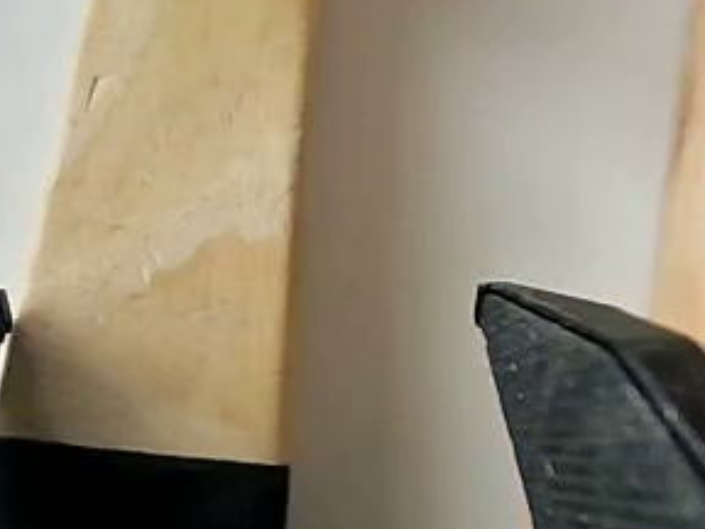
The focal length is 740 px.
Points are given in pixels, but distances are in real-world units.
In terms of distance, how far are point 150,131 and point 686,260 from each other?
0.088 meters

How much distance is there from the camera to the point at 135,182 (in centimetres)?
9.6

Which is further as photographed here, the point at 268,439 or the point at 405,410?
the point at 405,410

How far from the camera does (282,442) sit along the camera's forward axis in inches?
3.63

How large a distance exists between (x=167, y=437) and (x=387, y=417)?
3.7 centimetres

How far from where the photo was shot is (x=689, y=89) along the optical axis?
0.481ft

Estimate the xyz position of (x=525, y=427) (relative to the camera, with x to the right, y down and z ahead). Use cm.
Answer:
(1.9, 1.8, 8.9)

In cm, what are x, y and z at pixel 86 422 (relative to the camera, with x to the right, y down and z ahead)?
(-3.3, 2.0, 8.7)

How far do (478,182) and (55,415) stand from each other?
0.079m

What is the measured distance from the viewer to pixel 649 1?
155 millimetres

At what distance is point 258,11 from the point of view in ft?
0.352

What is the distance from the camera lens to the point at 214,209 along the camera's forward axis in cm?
9.9

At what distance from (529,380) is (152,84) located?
0.206 feet

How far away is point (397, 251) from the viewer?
0.404 ft

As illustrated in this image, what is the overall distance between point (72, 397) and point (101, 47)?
0.050 m

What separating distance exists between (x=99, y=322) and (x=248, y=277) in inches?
0.80

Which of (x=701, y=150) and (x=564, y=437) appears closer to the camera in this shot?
(x=564, y=437)

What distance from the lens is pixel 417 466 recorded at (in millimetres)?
111

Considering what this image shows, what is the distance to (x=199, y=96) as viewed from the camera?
0.337 ft

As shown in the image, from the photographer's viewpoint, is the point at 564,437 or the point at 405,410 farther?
the point at 405,410

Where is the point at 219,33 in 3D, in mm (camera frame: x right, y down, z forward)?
(-19, -34, 106)
